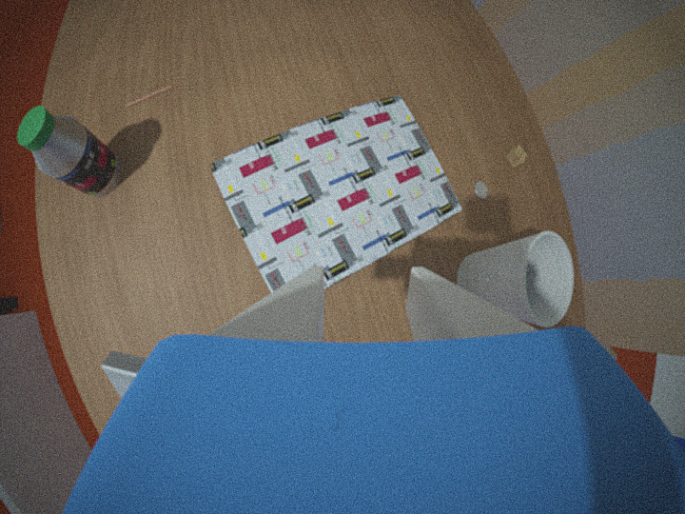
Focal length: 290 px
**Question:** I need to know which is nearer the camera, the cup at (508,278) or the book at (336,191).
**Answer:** cup

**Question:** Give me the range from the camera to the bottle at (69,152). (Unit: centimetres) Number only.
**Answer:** 13.5

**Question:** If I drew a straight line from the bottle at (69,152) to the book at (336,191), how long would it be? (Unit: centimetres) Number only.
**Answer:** 23.3

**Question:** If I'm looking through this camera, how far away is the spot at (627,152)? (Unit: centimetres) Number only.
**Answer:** 31.3

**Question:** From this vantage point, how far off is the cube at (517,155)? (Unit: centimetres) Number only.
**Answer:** 32.1

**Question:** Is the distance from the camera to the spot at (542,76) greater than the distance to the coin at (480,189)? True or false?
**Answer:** True

